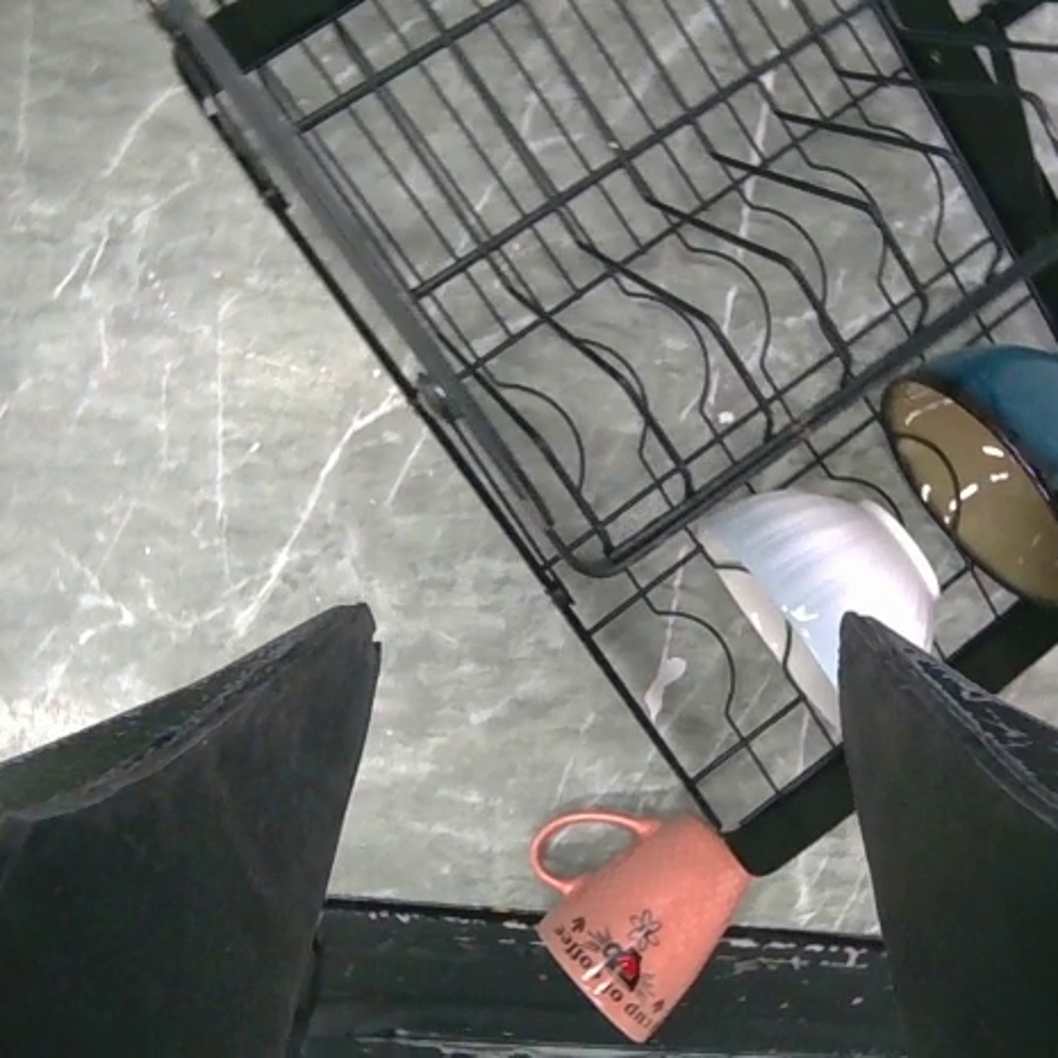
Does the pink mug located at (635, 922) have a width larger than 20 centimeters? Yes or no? No.
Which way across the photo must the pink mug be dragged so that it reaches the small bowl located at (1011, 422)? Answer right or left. Right.
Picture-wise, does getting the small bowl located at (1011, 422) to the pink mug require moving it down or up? Down.
